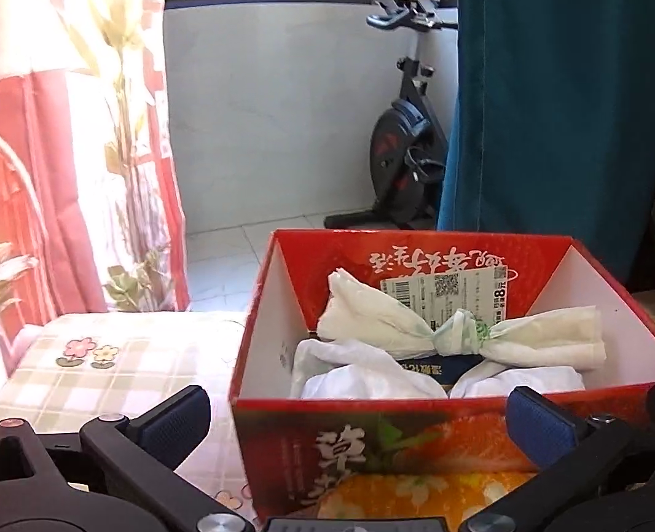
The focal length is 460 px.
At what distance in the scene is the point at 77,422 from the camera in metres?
0.367

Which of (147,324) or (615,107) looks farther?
(147,324)

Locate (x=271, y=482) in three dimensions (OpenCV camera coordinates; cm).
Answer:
(-3.6, 13.4, 26.3)

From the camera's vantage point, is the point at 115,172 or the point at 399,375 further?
the point at 115,172

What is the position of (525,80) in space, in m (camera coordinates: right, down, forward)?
(0.210, -0.203, 0.436)

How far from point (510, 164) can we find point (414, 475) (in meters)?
0.374

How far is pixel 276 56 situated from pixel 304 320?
165.8cm

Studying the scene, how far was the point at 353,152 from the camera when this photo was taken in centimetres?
208.5

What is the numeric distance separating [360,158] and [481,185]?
1647 millimetres

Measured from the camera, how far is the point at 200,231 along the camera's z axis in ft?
6.694

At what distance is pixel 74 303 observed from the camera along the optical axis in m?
0.599

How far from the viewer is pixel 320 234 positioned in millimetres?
428

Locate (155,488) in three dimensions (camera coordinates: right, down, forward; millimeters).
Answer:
(-30, 38, 68)

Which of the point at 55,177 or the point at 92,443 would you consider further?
the point at 55,177

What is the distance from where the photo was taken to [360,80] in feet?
6.370

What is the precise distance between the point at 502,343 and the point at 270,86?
1768mm

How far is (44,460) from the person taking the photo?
7.0cm

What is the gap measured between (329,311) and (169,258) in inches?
26.79

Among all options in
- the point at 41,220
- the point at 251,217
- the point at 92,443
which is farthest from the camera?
the point at 251,217

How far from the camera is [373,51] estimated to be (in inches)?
74.57

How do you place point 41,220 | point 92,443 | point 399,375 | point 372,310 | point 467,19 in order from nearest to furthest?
point 92,443, point 399,375, point 372,310, point 467,19, point 41,220

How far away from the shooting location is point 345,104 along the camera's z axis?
6.475 ft

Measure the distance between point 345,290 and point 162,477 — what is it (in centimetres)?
30.3
